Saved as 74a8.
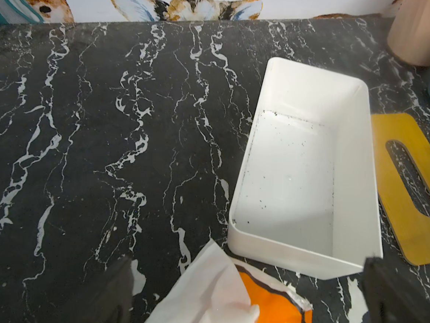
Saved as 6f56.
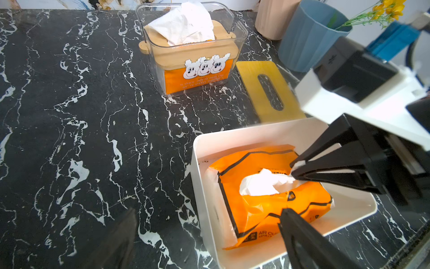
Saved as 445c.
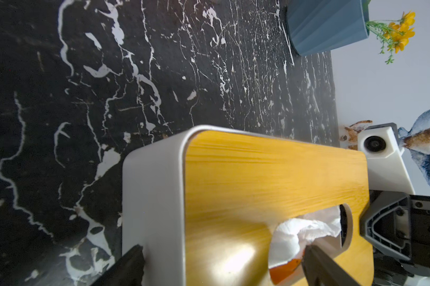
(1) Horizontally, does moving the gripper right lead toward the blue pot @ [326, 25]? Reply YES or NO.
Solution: YES
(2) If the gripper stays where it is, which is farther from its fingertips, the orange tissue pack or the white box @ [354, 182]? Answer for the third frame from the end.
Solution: The white box
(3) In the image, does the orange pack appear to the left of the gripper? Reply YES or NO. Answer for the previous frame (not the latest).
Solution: NO
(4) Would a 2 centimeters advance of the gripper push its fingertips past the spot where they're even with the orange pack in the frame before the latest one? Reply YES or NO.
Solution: NO
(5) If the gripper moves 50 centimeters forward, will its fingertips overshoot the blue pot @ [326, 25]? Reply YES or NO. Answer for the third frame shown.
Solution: YES
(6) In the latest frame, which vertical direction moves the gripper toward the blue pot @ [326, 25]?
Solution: Up
